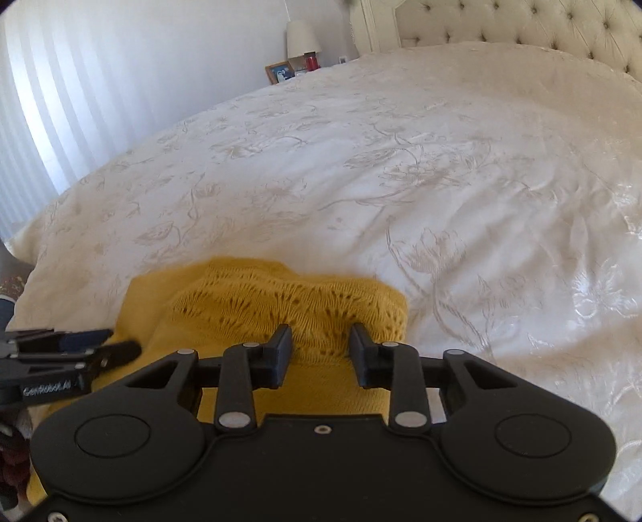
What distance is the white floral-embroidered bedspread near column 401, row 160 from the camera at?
0.323 metres
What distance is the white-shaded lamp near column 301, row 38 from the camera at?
1.320 metres
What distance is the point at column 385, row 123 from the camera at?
0.435 metres
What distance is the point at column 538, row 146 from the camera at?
0.311 metres
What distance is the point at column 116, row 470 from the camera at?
0.034 metres
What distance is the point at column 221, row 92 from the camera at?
1.385 metres
